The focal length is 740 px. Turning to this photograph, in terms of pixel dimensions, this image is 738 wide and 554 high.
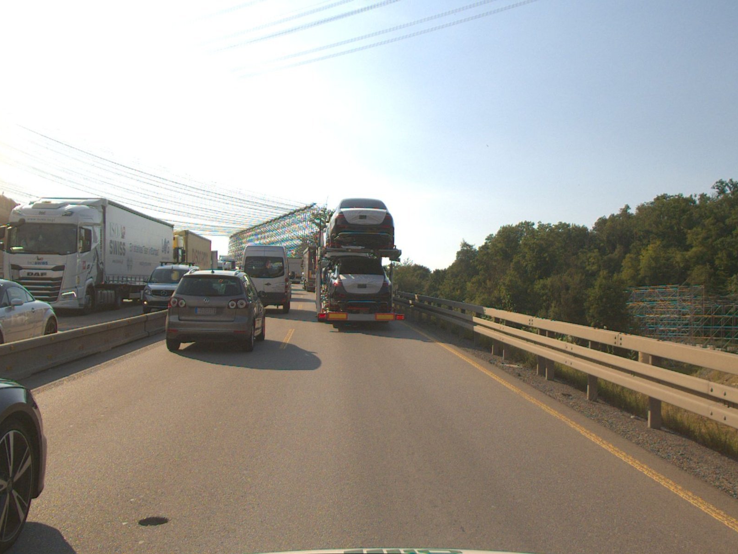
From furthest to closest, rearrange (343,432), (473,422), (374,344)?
(374,344) > (473,422) > (343,432)

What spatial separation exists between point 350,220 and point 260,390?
11.4 m

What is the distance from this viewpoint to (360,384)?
10.7 metres

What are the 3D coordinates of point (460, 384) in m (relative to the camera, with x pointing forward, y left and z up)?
(10.85, -1.33, -1.49)

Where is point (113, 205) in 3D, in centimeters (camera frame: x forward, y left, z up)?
(2834, 976, 260)

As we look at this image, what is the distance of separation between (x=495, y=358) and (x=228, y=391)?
6527 millimetres

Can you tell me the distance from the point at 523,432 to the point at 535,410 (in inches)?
50.1

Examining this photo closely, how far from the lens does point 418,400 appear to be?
30.7ft

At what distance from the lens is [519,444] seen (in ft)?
23.2

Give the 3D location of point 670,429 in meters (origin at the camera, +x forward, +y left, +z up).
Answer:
(8.08, -3.26, -1.57)

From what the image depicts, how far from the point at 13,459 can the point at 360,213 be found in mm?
17239

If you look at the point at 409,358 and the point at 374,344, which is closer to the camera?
the point at 409,358

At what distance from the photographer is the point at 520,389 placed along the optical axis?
34.5 ft

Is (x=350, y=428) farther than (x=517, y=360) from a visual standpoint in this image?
No

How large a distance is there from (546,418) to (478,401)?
1.33 metres

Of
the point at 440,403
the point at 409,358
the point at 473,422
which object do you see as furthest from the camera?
the point at 409,358

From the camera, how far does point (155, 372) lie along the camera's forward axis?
1150 cm

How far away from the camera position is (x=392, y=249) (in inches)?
857

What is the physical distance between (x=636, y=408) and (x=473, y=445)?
12.8ft

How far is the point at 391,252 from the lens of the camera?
24412 millimetres

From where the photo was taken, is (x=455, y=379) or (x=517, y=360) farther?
(x=517, y=360)

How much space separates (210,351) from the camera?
583 inches

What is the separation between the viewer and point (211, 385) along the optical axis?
1028cm
